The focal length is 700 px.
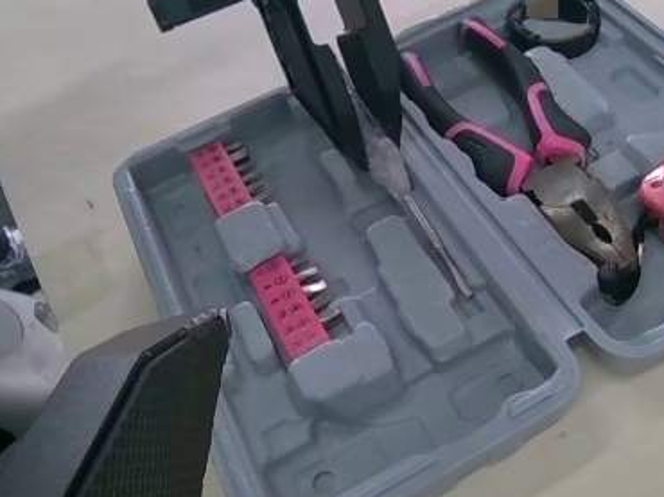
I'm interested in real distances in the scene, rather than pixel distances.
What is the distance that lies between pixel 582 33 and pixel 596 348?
16.8cm

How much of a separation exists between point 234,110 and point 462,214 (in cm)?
12.4

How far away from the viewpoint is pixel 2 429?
40.8 cm

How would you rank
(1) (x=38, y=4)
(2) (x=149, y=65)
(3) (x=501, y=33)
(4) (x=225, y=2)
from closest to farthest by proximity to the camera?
(4) (x=225, y=2) < (3) (x=501, y=33) < (2) (x=149, y=65) < (1) (x=38, y=4)

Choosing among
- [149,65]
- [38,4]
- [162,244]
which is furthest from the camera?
[38,4]

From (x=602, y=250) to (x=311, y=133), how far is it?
0.144 metres

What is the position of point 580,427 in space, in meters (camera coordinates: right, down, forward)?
(0.083, 0.060, 0.228)

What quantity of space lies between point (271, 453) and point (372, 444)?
1.35 inches

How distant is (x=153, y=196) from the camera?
330mm

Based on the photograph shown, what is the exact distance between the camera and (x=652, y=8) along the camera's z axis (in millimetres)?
350

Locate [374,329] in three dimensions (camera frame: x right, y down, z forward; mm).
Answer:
(16, 29, 255)

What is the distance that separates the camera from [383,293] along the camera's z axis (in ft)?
0.885

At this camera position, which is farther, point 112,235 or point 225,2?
point 112,235

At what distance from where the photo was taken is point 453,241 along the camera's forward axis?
0.901ft

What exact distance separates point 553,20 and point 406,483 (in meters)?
0.249

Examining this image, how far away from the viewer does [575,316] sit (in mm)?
239

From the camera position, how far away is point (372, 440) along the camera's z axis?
235 mm

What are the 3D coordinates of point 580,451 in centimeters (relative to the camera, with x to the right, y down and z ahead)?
(8.1, 6.6, 22.3)

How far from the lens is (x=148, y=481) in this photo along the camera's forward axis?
0.240 feet

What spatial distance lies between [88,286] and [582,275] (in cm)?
20.6

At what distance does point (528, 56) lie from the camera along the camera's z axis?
1.074 ft

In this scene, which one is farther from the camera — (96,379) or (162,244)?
(162,244)

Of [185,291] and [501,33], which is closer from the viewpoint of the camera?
[185,291]
